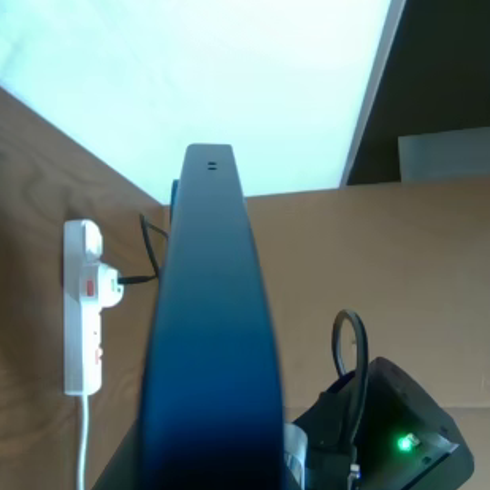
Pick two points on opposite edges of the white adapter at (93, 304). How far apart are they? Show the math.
Real size ≈ 20.3 cm
Opposite edges: (93, 222), (93, 392)
Apparent size = 392 − 222 = 170 px
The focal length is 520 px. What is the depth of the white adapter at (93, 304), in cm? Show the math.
Depth = focal length × real size ÷ apparent size = 520 × 20.3 ÷ 170 = 62.1 cm
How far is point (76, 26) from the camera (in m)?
0.403
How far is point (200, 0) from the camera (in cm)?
37.6
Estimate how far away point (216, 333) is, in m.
0.067
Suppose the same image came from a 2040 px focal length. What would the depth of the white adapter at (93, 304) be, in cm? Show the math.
Depth = focal length × real size ÷ apparent size = 2040 × 20.3 ÷ 170 = 243.6 cm
